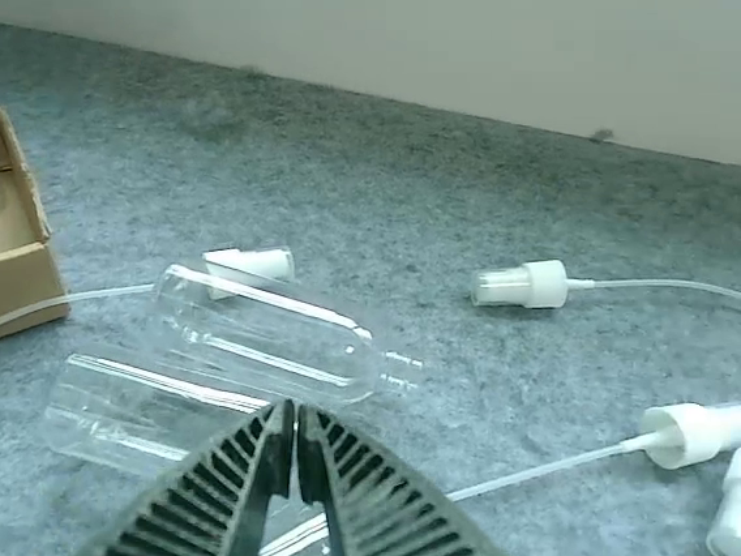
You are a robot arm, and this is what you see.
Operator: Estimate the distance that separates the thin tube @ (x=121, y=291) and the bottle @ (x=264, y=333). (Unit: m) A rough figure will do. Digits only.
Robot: 0.07
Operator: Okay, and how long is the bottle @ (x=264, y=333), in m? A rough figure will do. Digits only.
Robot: 0.13
